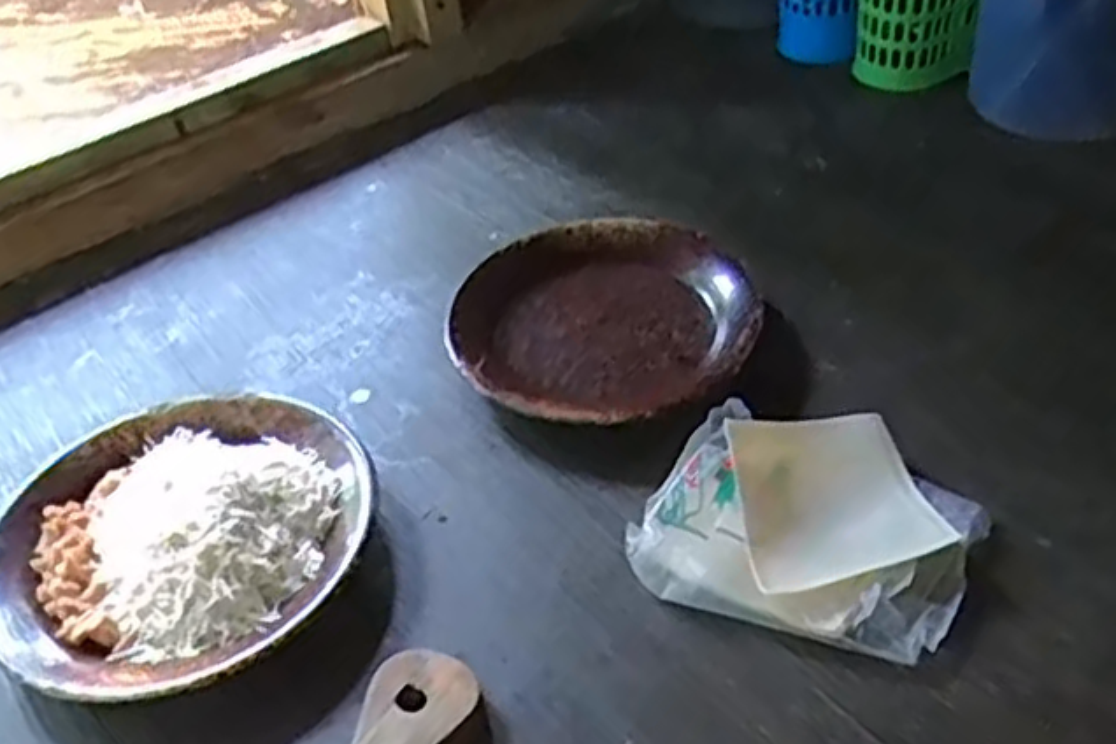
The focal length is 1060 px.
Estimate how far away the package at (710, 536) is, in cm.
52.8
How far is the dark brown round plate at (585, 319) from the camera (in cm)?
64.2
